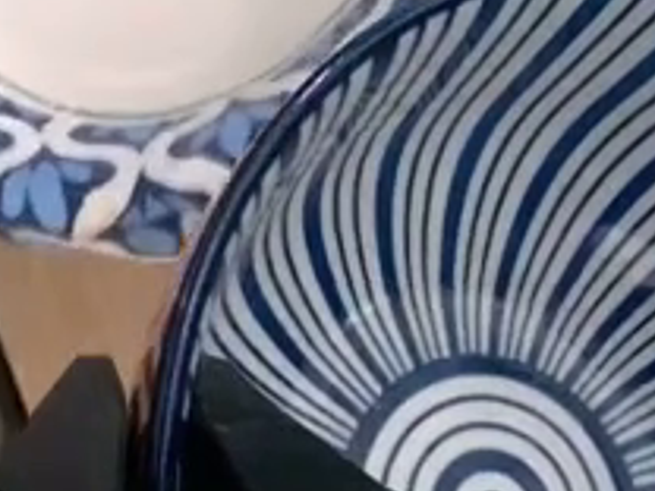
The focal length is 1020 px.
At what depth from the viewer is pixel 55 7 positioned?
25.0 centimetres

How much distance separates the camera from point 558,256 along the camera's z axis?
0.155 meters

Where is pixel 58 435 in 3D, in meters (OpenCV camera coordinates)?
(-0.022, 0.016, 0.082)

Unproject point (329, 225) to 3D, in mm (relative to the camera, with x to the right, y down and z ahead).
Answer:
(-1, -3, 140)

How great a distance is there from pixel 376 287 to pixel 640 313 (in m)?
0.037

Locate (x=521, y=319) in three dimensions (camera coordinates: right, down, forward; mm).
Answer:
(26, 10, 156)

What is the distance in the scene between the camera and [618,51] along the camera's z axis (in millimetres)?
142

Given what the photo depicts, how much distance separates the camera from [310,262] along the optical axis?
0.461 ft

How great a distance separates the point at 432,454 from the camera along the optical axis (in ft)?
0.498

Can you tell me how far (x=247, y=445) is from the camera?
84 millimetres

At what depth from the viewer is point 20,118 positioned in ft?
0.773

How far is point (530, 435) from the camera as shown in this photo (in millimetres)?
157

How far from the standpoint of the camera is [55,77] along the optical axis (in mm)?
248
